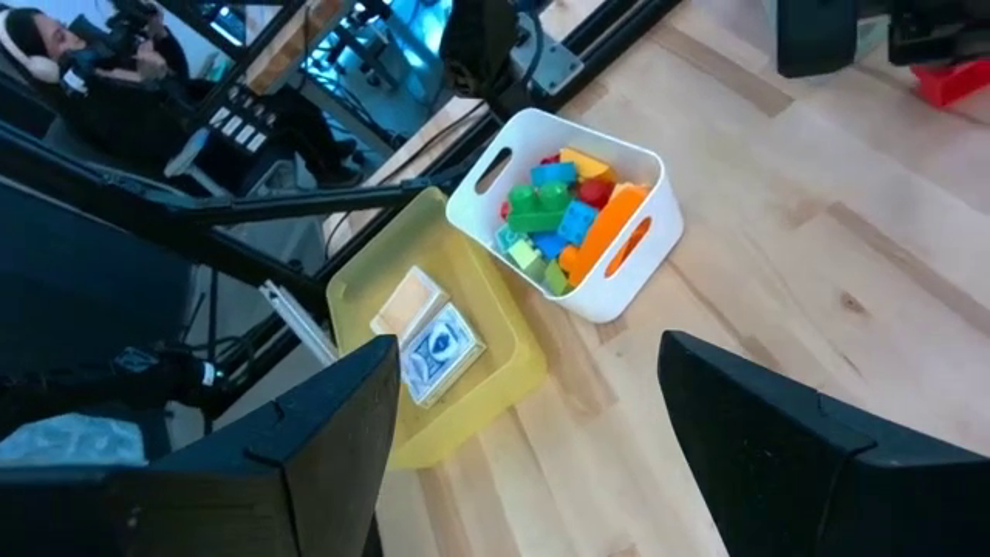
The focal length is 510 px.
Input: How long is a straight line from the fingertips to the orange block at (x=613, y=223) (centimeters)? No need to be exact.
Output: 30
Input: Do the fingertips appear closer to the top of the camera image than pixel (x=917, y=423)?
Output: yes
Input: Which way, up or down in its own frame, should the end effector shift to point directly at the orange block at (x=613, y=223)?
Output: down
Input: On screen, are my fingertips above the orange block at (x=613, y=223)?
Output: no
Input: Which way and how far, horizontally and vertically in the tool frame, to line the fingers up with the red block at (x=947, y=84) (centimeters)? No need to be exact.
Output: right 30; up 6
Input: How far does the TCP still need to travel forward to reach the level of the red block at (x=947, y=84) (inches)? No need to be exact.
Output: 11
